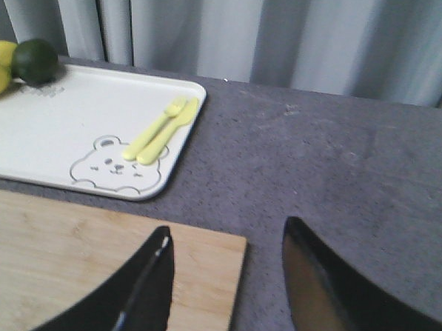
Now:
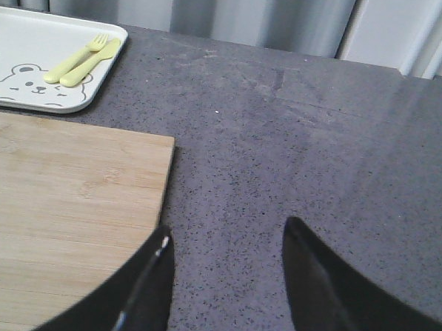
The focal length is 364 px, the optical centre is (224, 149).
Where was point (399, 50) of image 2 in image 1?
out of view
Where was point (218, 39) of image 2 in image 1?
[300, 89]
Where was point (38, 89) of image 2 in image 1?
[116, 168]
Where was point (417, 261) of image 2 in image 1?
out of view
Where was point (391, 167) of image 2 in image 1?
out of view
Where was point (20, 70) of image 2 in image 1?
[101, 144]
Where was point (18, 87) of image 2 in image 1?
[98, 166]
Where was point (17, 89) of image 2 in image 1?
[97, 168]
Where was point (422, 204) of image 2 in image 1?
out of view
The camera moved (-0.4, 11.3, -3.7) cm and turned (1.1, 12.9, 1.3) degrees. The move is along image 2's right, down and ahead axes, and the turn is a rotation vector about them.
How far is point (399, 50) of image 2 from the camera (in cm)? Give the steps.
Same point in image 1: out of view, so can't triangulate
Depth by eye ≈ 69.0 cm
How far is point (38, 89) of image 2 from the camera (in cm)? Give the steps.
Same point in image 1: (116, 168)
Lens distortion: small
With the camera's turn undone = (116, 168) rotated by (-1.1, -12.9, -1.3) degrees = (19, 181)
Shift in y = 181 - 89 = 92 px
Pixels from centre = 181 - 149 = 32 px
Depth = (focal length × move down - pixels from centre × move ahead) / shift = (364 × 11.3 - 32 × (-3.7)) / 92 = (4113.2 - (-118.4)) / 92 = 4231.6 / 92 = 46.0 cm
